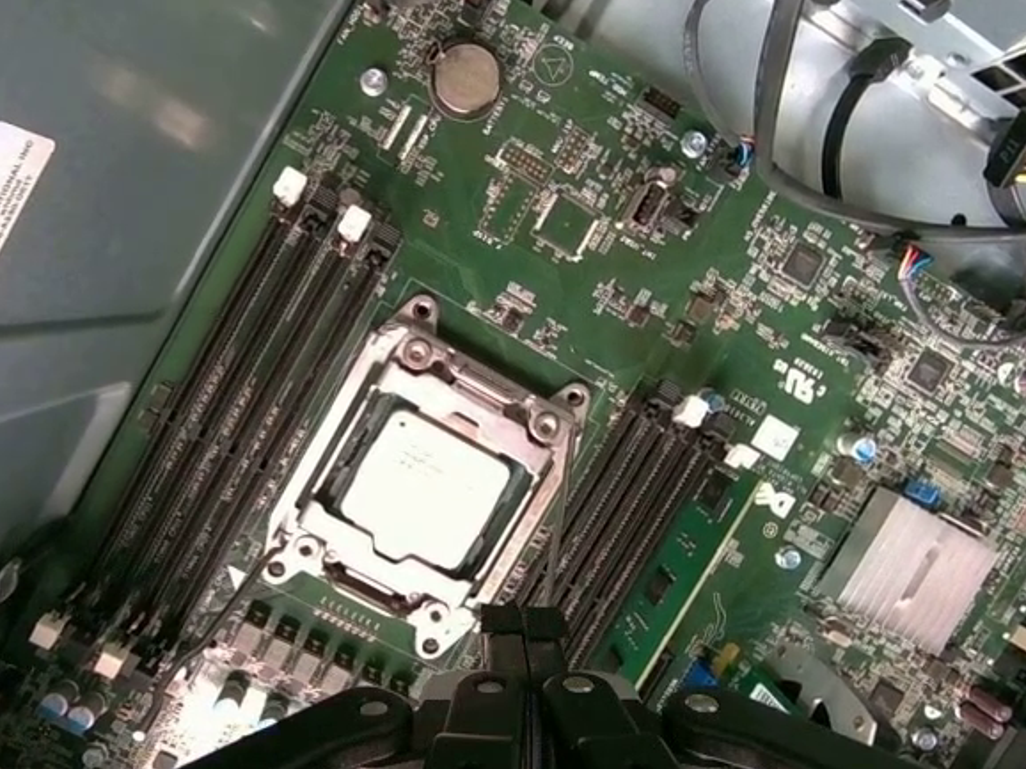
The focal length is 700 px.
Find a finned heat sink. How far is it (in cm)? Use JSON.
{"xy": [906, 574], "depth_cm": 23.0}
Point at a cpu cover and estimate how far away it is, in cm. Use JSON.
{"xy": [542, 460], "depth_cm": 22.0}
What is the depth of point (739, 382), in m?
0.230
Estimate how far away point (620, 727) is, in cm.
9.4
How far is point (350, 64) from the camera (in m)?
0.209
